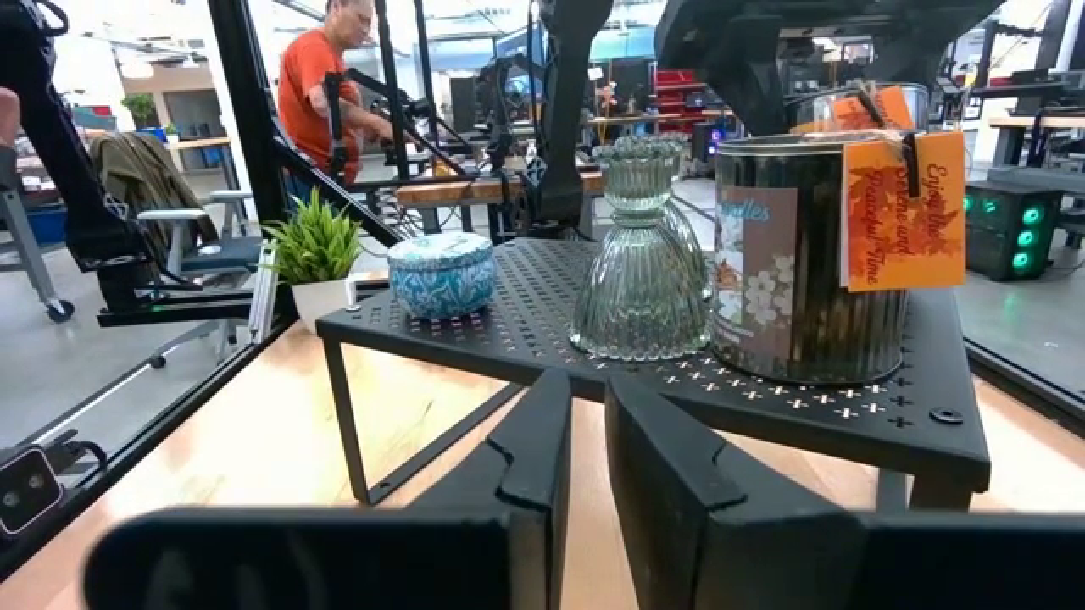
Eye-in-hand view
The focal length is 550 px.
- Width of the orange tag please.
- roughly 38 millimetres
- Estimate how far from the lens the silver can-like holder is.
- About 195 millimetres from the camera.
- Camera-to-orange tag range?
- Its depth is about 180 millimetres.
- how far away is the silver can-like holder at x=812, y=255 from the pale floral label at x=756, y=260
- I get 19 millimetres.
